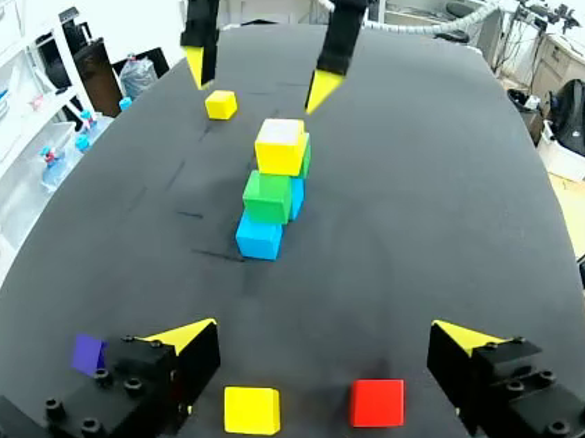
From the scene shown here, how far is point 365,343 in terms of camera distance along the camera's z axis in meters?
0.19

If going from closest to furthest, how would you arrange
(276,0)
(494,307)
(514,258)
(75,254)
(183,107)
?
(494,307)
(514,258)
(75,254)
(183,107)
(276,0)

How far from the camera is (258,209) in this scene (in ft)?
0.71

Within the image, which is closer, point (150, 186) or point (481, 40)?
point (150, 186)

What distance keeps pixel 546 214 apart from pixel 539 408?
317 mm

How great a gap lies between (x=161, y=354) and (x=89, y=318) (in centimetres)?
22.0

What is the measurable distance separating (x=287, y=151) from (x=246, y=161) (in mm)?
133

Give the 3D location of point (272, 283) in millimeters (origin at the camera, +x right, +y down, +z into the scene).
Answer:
(-17, 51, 230)

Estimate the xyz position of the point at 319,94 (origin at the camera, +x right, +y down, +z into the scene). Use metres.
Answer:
(0.018, -0.087, 0.191)

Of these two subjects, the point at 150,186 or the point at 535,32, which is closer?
the point at 150,186

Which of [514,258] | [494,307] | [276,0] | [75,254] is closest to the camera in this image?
[494,307]

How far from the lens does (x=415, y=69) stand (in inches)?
17.85

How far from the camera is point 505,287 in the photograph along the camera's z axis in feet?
0.66

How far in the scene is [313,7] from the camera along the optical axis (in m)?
2.41

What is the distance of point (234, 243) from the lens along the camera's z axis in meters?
0.26

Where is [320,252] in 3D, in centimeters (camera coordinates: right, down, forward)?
(2.4, 2.8, 24.3)

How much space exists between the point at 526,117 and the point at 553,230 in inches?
67.94

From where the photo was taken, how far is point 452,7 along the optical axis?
153.1 centimetres

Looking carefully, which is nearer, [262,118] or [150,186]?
[150,186]

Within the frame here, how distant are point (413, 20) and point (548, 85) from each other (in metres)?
1.30

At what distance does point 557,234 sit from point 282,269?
11.94 inches

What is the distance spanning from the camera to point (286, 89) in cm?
41.7

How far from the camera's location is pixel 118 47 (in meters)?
1.76
